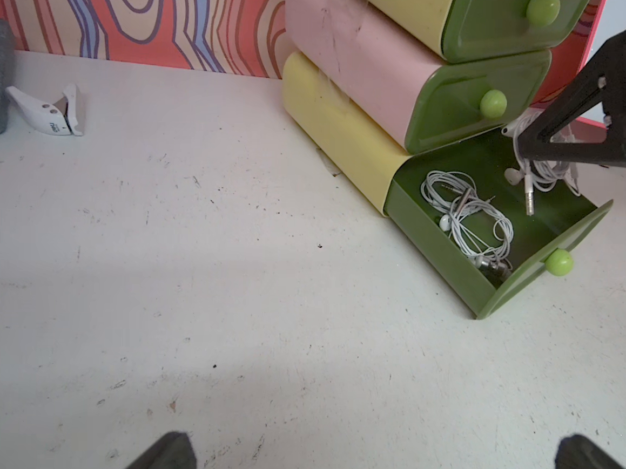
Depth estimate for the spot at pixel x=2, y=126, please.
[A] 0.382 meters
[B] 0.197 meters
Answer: A
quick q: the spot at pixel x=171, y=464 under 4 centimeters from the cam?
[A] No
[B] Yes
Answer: A
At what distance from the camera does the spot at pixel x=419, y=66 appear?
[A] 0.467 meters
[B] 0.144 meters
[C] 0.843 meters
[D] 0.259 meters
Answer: D
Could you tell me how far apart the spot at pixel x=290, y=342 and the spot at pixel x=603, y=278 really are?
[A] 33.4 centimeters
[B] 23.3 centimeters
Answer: A
